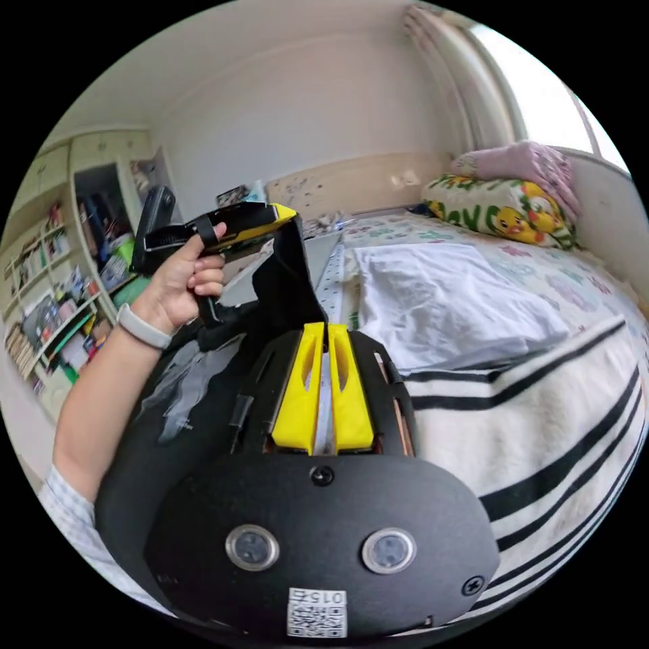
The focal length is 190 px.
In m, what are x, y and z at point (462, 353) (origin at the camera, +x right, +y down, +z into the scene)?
(0.170, 0.027, 0.201)

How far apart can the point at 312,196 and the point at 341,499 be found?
235.9 cm

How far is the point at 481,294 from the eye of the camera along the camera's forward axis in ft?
0.80

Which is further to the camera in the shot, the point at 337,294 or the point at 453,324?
the point at 337,294

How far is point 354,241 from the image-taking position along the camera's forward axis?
3.318ft

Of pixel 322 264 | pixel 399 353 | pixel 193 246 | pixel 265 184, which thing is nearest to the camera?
pixel 193 246

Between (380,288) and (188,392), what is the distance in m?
0.46

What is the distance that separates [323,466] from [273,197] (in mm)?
2466

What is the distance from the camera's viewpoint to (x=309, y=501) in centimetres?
3.9

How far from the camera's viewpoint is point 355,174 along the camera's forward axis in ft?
5.39

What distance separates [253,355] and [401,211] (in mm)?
1930

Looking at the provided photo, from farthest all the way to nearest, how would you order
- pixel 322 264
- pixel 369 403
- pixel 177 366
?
pixel 322 264 → pixel 177 366 → pixel 369 403

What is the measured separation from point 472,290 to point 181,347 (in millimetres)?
732

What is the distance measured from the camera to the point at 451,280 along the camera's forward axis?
0.29 meters

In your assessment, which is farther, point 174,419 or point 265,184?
point 265,184

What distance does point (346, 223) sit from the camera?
4.750 ft

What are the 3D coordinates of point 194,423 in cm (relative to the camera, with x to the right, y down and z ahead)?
(-21.8, 15.2, 25.2)

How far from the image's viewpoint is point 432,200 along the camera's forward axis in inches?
44.94

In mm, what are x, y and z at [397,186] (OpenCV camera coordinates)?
(785, -1583, 1649)

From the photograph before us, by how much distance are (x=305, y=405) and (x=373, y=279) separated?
41.6 centimetres

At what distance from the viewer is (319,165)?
1.62 metres

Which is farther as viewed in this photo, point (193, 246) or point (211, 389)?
point (211, 389)

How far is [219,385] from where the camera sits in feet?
1.02
